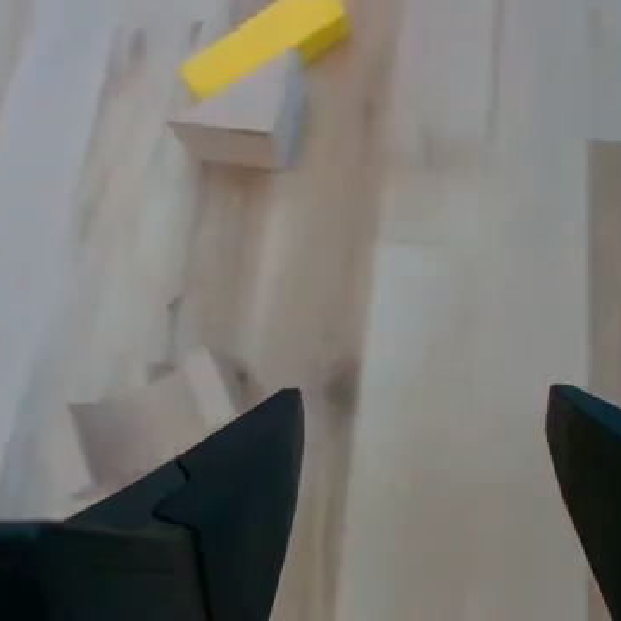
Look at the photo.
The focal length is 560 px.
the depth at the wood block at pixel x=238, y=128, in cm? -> About 21.3 cm
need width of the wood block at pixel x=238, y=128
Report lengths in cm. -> About 3.7 cm
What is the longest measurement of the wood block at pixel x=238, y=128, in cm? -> About 5.2 cm
